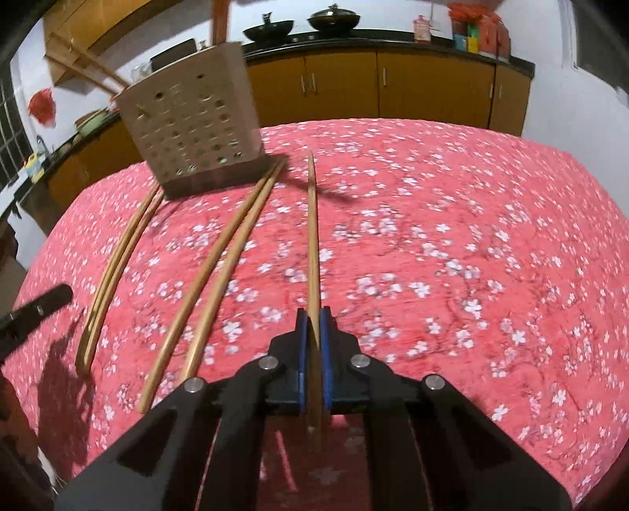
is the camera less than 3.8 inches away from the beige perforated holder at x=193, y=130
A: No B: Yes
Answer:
A
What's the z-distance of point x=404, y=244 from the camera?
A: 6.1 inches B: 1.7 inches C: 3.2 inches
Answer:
A
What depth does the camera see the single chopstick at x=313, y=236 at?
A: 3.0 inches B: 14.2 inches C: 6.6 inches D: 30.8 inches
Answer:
C
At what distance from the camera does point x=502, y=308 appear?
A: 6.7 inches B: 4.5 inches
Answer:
B
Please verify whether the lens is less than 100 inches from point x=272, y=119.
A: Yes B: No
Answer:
A
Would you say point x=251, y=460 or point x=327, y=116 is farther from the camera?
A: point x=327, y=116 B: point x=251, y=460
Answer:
A
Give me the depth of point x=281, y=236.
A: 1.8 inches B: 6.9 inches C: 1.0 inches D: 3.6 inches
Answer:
B
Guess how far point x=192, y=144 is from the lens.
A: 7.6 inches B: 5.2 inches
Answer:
A
